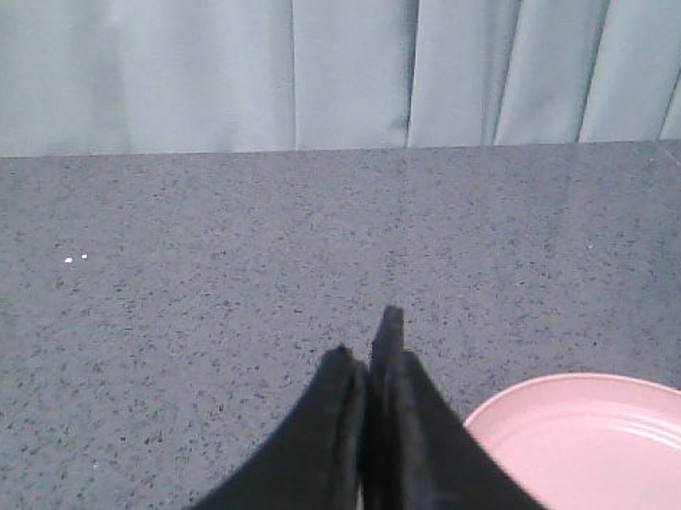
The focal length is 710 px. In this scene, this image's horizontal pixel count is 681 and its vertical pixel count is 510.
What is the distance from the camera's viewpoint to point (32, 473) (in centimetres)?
38.8

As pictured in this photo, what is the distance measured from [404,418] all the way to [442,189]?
58.1 cm

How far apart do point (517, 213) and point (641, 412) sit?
256 mm

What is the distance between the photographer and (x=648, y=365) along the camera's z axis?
0.46 metres

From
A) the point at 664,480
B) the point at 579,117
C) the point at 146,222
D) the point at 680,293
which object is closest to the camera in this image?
the point at 664,480

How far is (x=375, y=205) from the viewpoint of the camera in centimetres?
63.4

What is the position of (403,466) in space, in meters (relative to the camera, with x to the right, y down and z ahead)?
(0.008, 0.025, 0.085)

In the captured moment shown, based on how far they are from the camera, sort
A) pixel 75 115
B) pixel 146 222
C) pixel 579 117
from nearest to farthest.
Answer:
pixel 146 222
pixel 75 115
pixel 579 117

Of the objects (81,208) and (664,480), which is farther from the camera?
(81,208)

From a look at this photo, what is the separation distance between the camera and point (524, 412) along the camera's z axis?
400 millimetres

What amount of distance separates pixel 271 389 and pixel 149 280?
0.497 ft

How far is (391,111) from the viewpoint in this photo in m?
0.71

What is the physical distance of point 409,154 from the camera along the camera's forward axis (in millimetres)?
724

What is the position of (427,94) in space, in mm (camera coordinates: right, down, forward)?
(87, -161, 702)

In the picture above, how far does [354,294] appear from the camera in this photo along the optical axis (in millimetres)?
521

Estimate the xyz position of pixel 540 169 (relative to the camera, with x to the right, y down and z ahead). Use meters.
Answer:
(0.201, -0.086, 0.702)

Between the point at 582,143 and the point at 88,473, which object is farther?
the point at 582,143

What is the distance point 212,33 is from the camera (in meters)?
0.65

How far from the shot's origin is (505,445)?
0.39 m

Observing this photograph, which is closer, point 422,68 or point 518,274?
point 518,274

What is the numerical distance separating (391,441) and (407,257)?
18.48 inches

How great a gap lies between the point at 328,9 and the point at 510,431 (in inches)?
16.67

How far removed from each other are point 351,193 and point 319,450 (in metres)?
0.57
